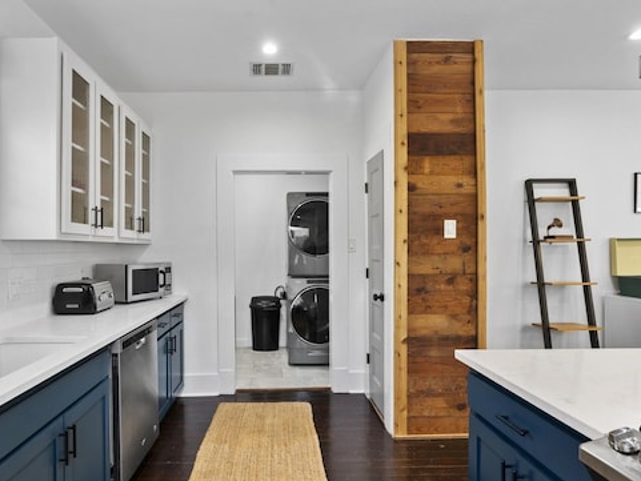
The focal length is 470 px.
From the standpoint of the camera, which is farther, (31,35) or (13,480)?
(31,35)

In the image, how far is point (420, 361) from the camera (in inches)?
124

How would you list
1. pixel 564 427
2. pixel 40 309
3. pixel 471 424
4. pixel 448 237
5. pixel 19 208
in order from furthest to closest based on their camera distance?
pixel 448 237, pixel 40 309, pixel 19 208, pixel 471 424, pixel 564 427

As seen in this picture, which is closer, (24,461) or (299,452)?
(24,461)

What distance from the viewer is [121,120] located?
10.3 ft

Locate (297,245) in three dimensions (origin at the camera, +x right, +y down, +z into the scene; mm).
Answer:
(-249, 57, 4958)

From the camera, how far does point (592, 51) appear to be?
139 inches

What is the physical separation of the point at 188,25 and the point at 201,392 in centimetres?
289

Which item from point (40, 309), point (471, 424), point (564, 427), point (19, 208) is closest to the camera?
point (564, 427)

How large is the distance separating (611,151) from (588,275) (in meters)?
1.15

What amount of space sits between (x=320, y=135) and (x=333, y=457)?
8.54ft

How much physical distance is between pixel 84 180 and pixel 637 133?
4587 millimetres

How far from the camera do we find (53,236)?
224 centimetres

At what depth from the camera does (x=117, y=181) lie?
3070 mm

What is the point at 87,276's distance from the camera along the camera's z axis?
3315mm

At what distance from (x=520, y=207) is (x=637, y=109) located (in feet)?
4.57

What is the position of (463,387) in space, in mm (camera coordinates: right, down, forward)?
(934, 970, 3181)

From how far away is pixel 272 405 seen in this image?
3.67m

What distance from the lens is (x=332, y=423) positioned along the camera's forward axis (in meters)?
3.40

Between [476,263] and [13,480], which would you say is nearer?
[13,480]

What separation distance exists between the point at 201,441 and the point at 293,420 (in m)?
0.69

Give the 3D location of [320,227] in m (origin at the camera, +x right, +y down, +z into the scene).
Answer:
(-0.01, -0.14, 4.99)

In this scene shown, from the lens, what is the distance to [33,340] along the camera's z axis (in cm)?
201
